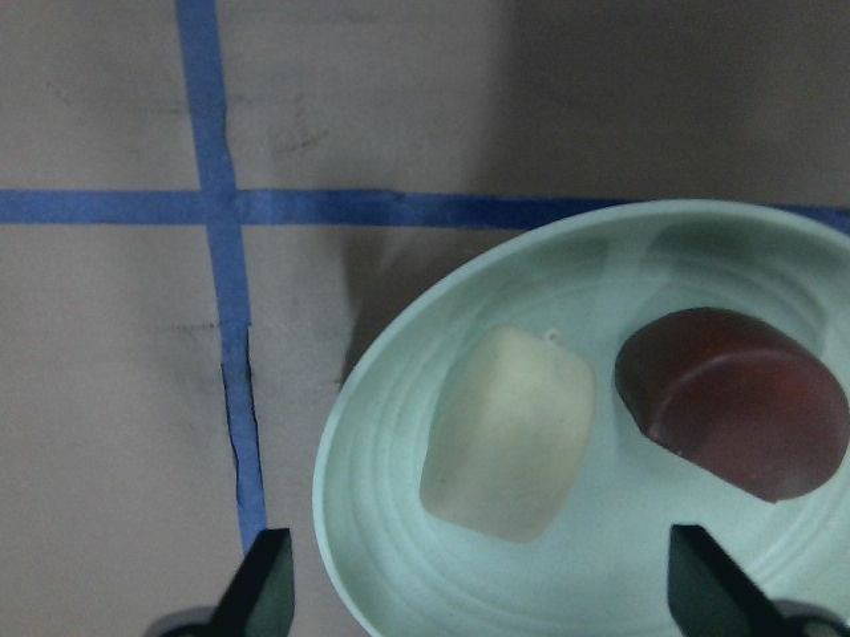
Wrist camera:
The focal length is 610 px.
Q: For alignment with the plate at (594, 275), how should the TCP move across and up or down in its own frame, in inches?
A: You'd move 1.4 in to the right and 2.7 in up.
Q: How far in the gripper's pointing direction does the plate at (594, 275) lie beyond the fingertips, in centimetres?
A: That'd be 2.6 cm.
